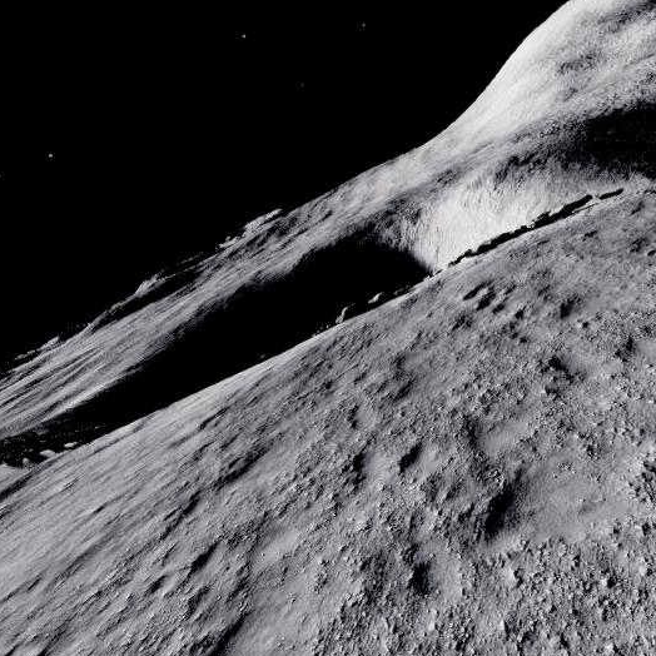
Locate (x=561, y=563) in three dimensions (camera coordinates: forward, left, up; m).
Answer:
(4.24, -2.51, -2.55)

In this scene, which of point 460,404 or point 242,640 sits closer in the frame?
point 242,640

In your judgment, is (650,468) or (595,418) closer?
(650,468)

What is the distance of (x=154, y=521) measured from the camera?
881cm

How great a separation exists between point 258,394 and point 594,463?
32.9ft

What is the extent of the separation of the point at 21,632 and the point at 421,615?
8.00m

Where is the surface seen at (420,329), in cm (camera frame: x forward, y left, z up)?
(1216, -275, -10)

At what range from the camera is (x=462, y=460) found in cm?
633

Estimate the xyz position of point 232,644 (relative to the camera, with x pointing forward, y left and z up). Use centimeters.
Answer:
(504, 128, -422)

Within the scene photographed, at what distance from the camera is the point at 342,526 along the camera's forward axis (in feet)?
20.1

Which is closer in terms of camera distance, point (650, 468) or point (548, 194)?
point (650, 468)

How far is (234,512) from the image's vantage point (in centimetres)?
774

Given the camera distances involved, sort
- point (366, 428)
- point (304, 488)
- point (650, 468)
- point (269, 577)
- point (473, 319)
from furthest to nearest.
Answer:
1. point (473, 319)
2. point (366, 428)
3. point (304, 488)
4. point (269, 577)
5. point (650, 468)

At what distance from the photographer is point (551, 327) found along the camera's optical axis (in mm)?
8850

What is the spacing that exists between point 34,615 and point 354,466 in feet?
23.6

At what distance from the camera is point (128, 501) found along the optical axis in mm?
10388

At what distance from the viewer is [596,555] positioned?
4178 millimetres

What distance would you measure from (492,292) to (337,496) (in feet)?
27.1

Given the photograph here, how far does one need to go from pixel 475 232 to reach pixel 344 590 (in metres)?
76.3

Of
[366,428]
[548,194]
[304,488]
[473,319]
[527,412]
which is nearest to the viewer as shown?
[527,412]

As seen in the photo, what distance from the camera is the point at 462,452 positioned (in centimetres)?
648

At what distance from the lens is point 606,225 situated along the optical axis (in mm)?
13419

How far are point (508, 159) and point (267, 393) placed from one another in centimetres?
8492
